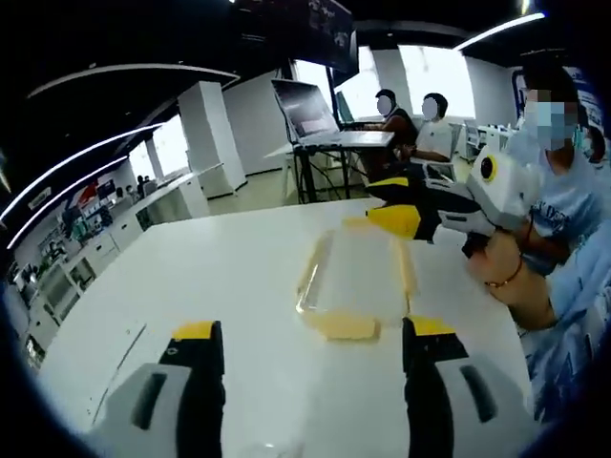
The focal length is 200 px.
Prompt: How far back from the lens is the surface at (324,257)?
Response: 0.346 meters

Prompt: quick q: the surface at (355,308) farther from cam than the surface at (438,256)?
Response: no

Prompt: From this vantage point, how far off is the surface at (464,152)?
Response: 3.102 meters

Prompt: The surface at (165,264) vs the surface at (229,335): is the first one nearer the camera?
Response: no

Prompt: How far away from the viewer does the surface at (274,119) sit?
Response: 3.956 meters

